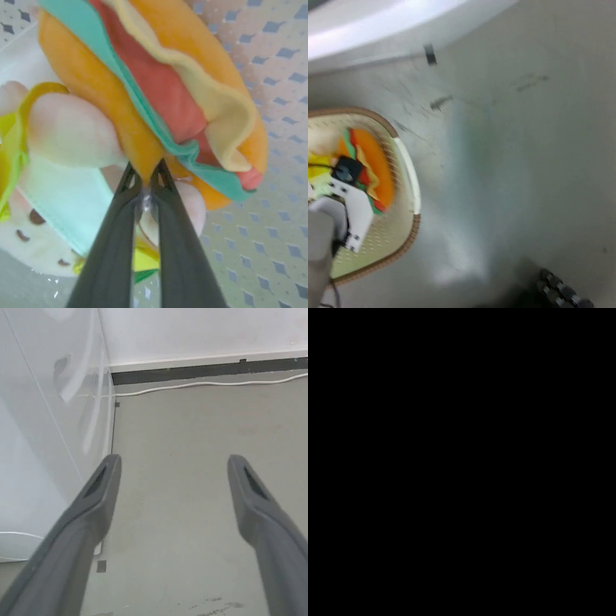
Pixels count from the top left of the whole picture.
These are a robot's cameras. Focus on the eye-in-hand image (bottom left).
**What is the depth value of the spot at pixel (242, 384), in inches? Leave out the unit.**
29.6

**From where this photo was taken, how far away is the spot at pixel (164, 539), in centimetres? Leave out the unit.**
49.8

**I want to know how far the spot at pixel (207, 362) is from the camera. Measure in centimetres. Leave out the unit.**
74.4

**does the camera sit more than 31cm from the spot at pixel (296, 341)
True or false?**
True

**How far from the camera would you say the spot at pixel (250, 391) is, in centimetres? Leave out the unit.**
73.0

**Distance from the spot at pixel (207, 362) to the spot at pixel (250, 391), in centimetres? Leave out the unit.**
14.7

